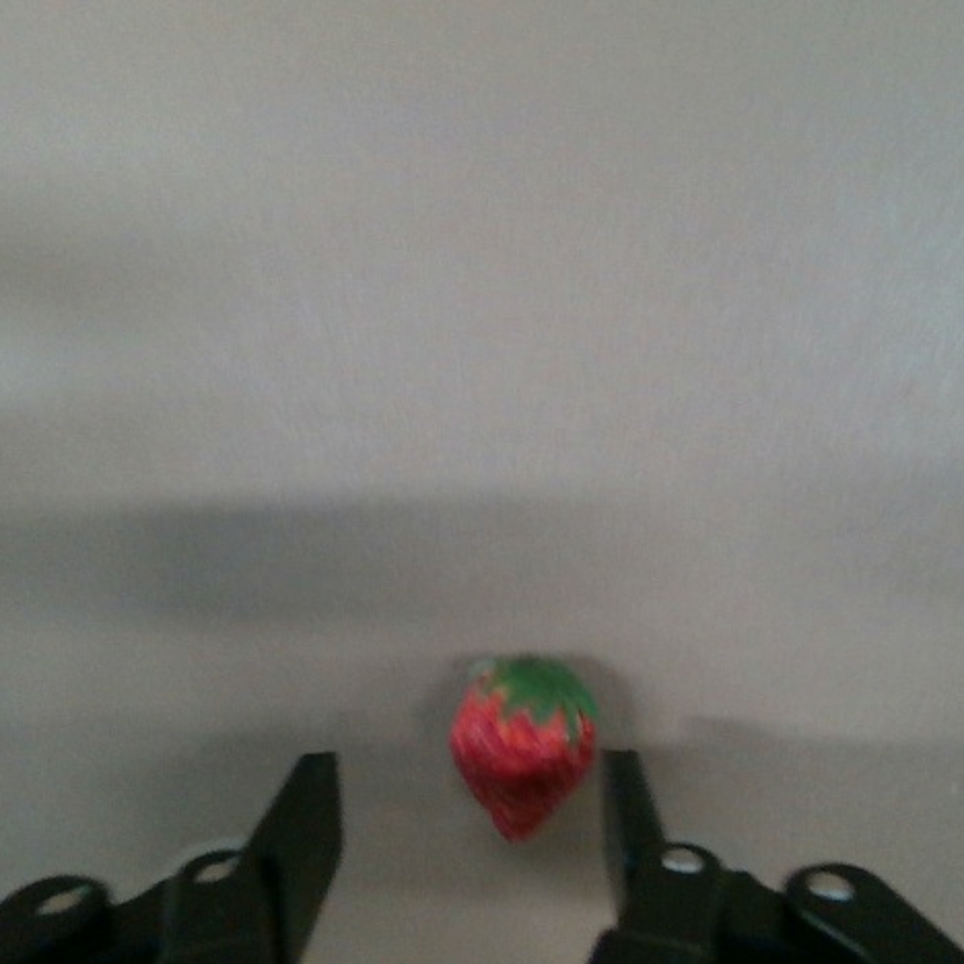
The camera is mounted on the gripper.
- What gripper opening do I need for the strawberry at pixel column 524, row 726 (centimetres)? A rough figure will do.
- About 3 centimetres across.
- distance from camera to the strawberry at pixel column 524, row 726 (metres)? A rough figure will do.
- Estimated at 0.16 metres.
